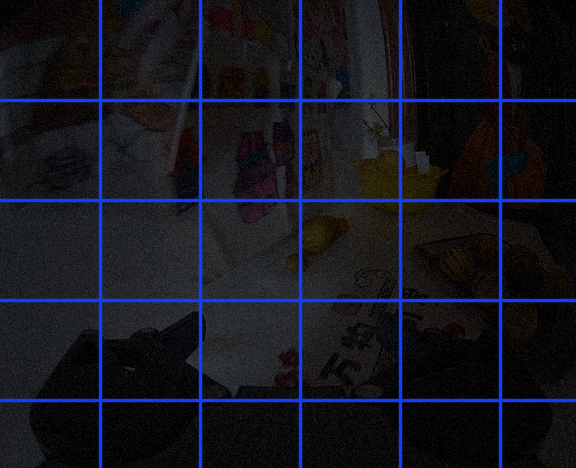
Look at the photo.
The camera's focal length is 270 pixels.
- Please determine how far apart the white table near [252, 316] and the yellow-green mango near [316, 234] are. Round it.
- 16 cm
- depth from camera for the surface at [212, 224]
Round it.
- 27 cm
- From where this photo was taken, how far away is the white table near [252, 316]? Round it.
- 28 cm
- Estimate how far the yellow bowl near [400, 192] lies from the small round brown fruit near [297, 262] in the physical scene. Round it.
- 28 cm
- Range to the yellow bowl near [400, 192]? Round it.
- 48 cm
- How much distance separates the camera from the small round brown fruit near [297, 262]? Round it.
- 35 cm
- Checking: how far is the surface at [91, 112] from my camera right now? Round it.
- 14 cm
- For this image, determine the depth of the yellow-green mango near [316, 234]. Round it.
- 38 cm
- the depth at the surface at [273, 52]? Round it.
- 29 cm
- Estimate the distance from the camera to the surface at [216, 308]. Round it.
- 29 cm
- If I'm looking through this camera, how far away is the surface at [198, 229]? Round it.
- 26 cm
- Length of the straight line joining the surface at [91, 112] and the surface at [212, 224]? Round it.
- 17 cm
